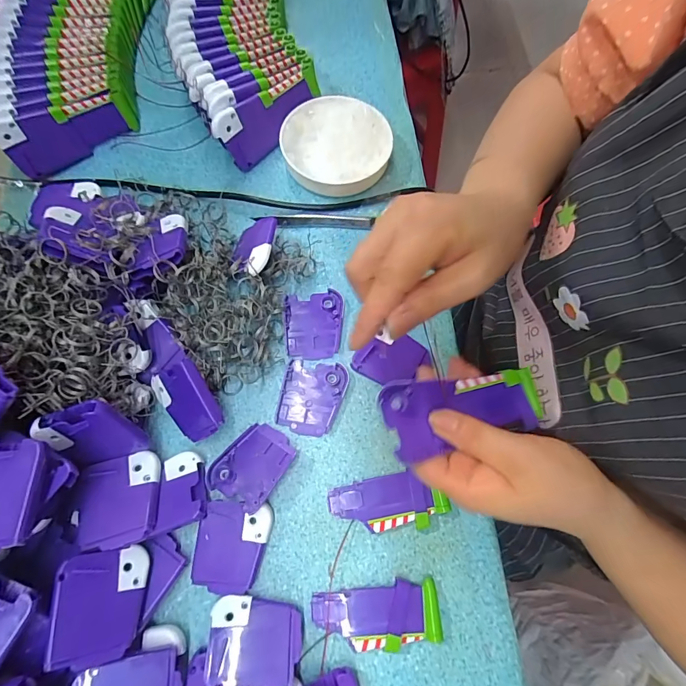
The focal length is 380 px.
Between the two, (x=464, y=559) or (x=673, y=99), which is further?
(x=464, y=559)

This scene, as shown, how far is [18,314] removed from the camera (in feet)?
0.84

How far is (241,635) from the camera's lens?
0.26 m

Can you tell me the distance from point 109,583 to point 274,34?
49.9 cm

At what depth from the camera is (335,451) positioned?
31.1cm

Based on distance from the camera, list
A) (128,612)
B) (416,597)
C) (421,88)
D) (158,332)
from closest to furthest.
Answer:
(128,612)
(416,597)
(158,332)
(421,88)

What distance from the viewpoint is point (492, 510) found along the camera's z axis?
228 millimetres

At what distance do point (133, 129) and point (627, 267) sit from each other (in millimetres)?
454

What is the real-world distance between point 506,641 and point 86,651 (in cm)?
27.7

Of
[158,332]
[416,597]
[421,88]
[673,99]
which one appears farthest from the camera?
[421,88]

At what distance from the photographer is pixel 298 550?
29.0cm

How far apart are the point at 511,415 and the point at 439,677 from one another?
0.620 feet

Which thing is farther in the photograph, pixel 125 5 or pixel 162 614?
pixel 125 5

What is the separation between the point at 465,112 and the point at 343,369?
140.5 centimetres

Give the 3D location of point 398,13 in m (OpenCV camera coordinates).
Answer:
(0.105, -0.619, 0.716)

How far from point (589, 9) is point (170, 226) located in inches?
13.50

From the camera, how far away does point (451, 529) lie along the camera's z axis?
0.29m

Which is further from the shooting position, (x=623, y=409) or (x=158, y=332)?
(x=158, y=332)

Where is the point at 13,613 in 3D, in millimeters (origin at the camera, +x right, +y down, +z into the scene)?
(-184, 151, 213)

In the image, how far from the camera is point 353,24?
45.5 centimetres

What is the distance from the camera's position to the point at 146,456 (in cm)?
28.8

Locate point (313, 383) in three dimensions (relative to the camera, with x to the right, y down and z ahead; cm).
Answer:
(-2.5, 3.4, 32.4)

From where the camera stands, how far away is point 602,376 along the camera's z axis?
0.25m
